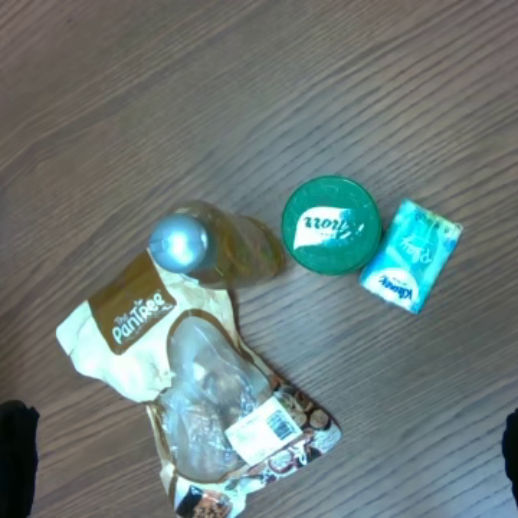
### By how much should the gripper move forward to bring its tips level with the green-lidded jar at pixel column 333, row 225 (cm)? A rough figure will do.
21 centimetres.

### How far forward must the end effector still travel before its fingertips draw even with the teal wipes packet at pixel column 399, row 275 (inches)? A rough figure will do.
10 inches ahead.

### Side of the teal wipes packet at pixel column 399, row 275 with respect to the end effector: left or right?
Confirmed: right.

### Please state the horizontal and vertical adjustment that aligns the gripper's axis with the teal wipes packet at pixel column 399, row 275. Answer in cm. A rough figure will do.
It's 9 centimetres to the right and 9 centimetres down.

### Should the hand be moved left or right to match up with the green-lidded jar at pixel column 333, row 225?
Hmm, right.

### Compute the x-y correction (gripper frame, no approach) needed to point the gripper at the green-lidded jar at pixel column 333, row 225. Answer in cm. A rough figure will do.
To center the green-lidded jar at pixel column 333, row 225 on the tool axis, the gripper moves 3 centimetres to the right and 3 centimetres down.

